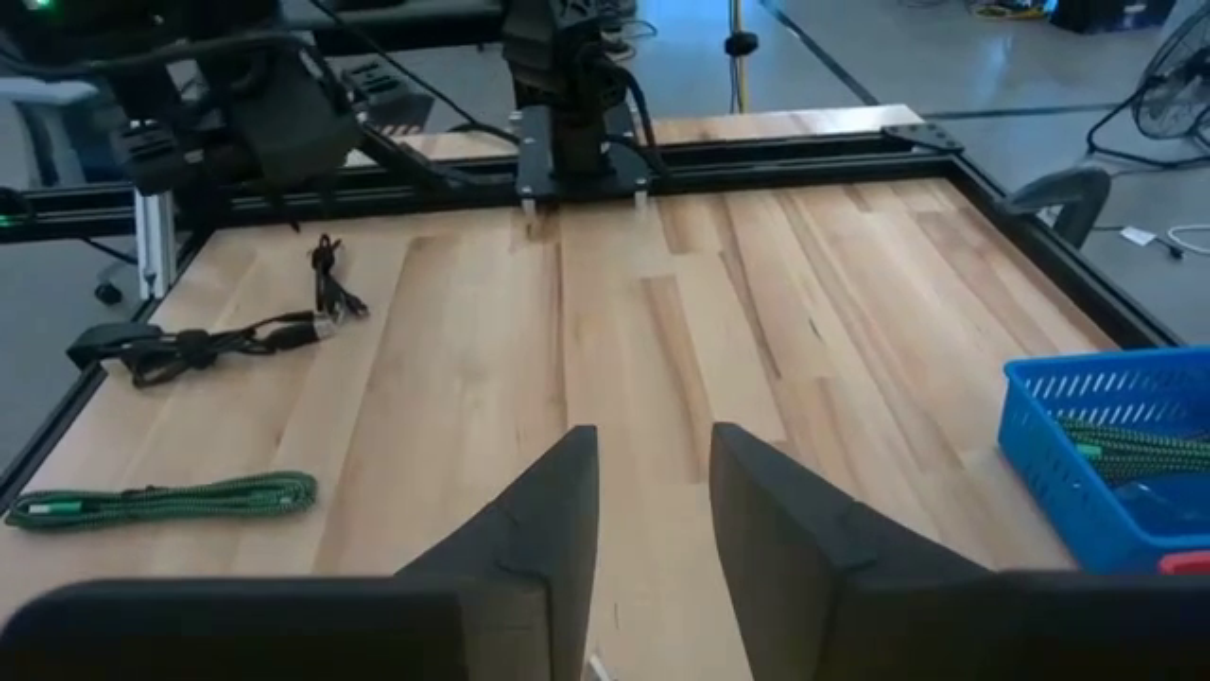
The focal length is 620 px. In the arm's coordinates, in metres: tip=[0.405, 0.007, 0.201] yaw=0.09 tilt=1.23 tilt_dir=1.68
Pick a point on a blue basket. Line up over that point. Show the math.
Blue basket: pixel (1140, 388)
Where the gripper would land: below the picture
Error right in the picture ≈ 0.292 m
Error up in the picture ≈ 0.181 m
Picture right, in the arm's axes = (cos(yaw), sin(yaw)) = (cos(0.09), sin(0.09)) = (0.996, 0.090)
Picture up, in the arm's axes = (-sin(yaw), cos(yaw)) = (-0.090, 0.996)
Move = error right × picture right + error up × picture up = 0.292 × (0.996, 0.090) + 0.181 × (-0.090, 0.996) = (0.275, 0.207) m
New position = tip + move = (0.405, 0.007) + (0.275, 0.207) = (0.680, 0.214) m
Length of the move = √(0.275² + 0.207²) = 0.344 m
Lined up before the move (within 0.02 m)? 0.344 ≥ 0.02, so no
